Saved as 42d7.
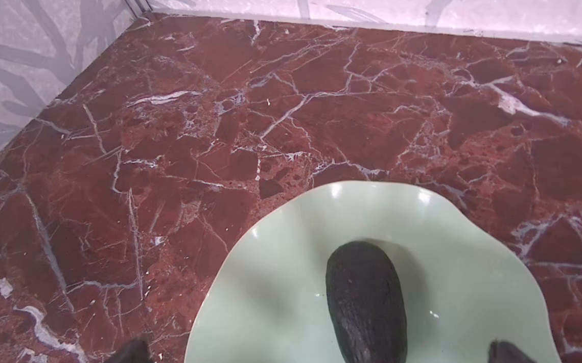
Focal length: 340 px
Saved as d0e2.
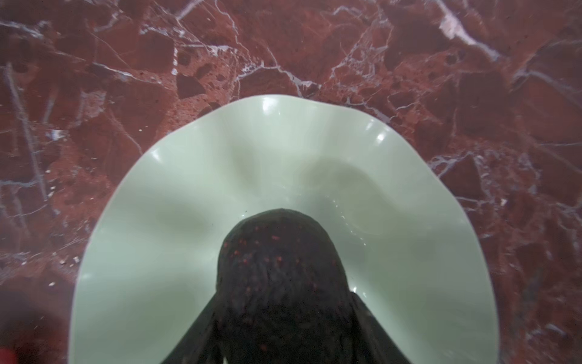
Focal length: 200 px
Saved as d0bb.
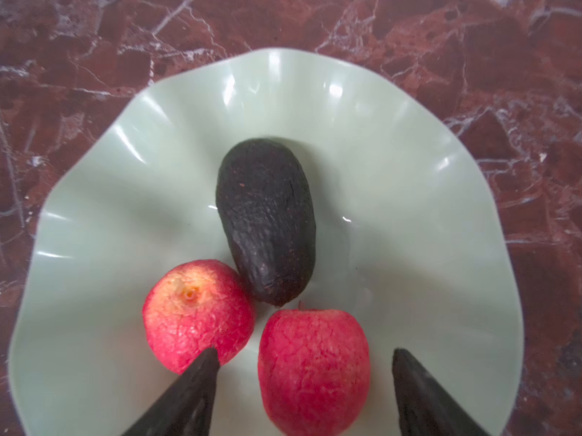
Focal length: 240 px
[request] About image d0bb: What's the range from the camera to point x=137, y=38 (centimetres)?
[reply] ~25.3 centimetres
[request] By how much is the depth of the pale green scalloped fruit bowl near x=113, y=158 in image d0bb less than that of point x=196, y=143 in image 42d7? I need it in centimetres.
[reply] 29.9 centimetres
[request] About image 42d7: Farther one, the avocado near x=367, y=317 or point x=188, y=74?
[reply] point x=188, y=74
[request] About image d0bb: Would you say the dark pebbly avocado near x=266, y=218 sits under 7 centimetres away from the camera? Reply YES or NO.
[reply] NO
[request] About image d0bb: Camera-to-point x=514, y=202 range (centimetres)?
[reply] ~15.9 centimetres
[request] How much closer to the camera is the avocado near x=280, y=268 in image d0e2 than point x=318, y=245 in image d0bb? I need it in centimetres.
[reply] 9.6 centimetres
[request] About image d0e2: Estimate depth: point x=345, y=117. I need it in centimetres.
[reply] ~12.5 centimetres
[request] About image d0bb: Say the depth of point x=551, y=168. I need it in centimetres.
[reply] ~16.1 centimetres
